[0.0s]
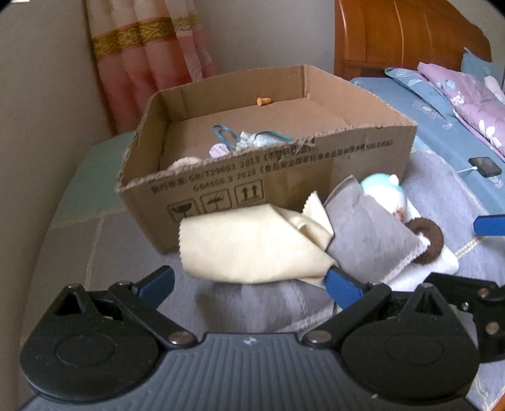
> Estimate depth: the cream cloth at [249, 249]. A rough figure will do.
146 mm.
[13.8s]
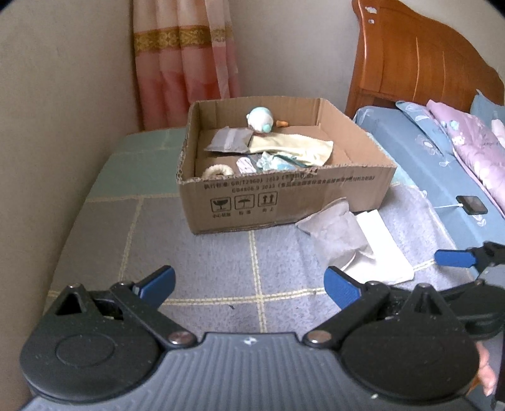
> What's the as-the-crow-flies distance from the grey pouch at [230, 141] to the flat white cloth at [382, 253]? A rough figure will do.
264 mm.
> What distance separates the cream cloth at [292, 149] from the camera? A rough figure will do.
335 mm.
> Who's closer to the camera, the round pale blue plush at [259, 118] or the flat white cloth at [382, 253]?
The flat white cloth.
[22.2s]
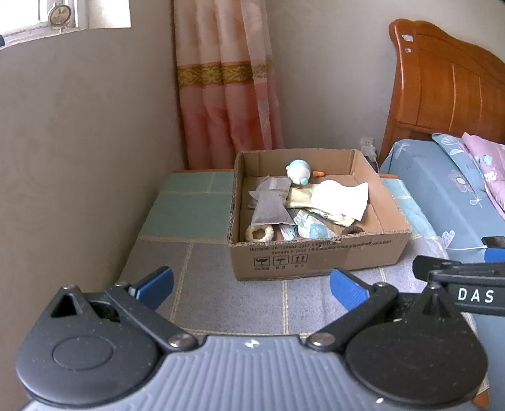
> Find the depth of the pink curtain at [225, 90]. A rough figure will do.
681 mm.
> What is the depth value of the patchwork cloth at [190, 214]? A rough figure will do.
442 mm.
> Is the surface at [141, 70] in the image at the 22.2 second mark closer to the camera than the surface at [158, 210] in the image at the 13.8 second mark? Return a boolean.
False
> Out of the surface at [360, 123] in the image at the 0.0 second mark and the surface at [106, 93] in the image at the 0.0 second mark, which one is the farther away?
The surface at [106, 93] in the image at the 0.0 second mark.
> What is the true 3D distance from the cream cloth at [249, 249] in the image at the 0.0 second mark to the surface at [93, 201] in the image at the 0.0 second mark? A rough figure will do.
233 mm.
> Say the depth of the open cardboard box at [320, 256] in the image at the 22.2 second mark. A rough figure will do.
300 mm.
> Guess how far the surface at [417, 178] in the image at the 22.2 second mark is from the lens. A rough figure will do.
829 mm.
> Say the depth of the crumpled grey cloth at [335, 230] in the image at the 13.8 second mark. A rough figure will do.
234 mm.
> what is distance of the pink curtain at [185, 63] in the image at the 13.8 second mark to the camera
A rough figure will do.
573 mm.
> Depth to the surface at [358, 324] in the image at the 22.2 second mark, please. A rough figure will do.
64 mm.
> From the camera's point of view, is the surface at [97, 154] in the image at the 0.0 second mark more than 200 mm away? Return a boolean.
True
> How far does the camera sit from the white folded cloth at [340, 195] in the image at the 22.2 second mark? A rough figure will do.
444 mm.
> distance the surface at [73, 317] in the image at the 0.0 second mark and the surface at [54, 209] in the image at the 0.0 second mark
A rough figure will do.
327 mm.
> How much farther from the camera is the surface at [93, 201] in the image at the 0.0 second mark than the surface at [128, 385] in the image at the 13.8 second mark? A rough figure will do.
218 mm.
